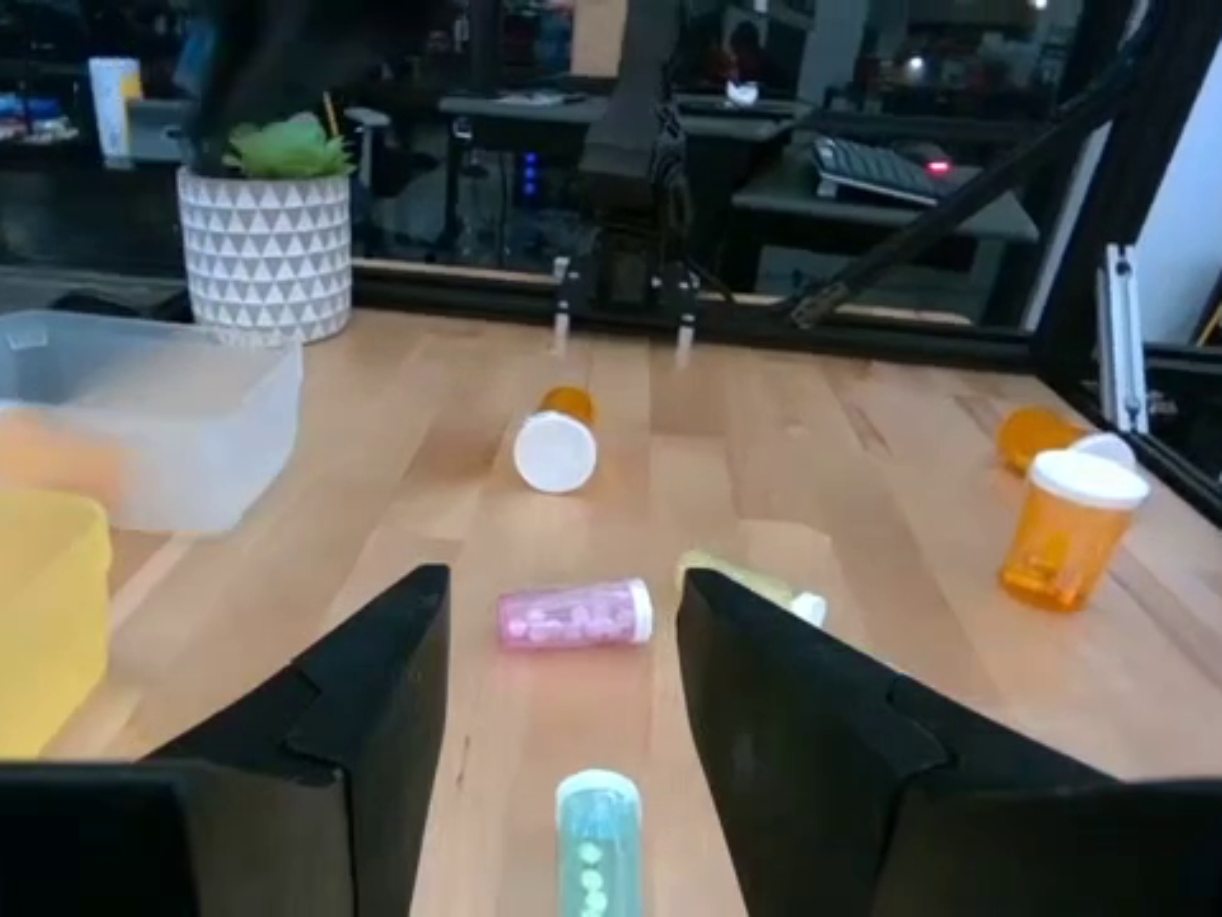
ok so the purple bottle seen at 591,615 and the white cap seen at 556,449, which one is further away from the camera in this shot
The white cap is further away.

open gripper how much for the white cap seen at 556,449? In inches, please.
It's about 1.8 in across.

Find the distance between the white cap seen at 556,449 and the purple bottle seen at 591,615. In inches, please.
It comes to 5.2 in.

